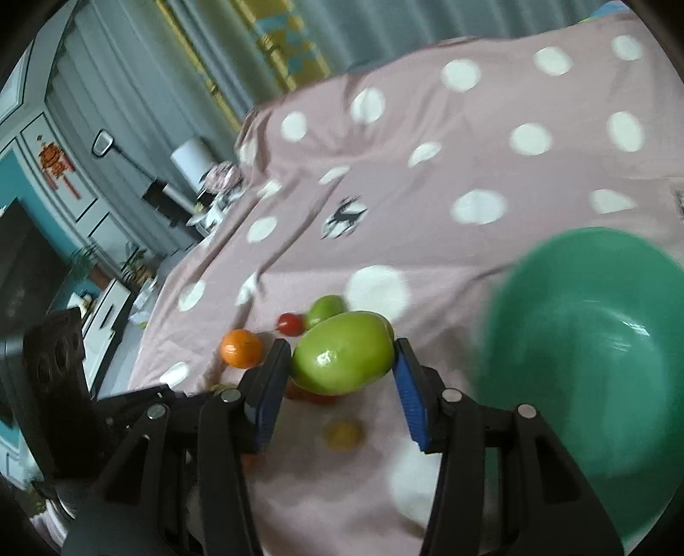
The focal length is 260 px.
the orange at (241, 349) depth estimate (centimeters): 26.1
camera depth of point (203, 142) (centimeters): 103.6
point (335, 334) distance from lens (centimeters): 10.2
